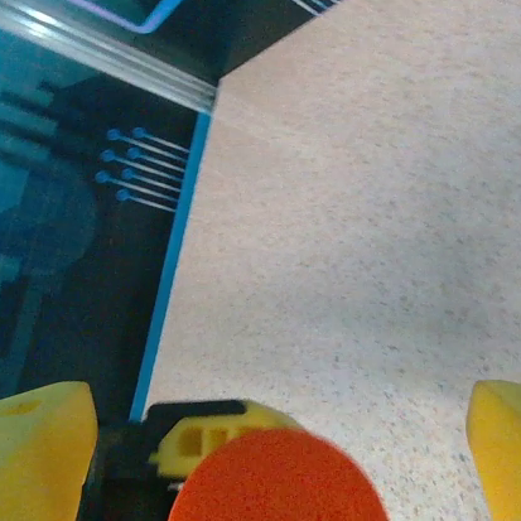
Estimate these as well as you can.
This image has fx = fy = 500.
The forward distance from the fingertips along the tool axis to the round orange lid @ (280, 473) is 0.7 cm.
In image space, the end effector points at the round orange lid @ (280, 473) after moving down.
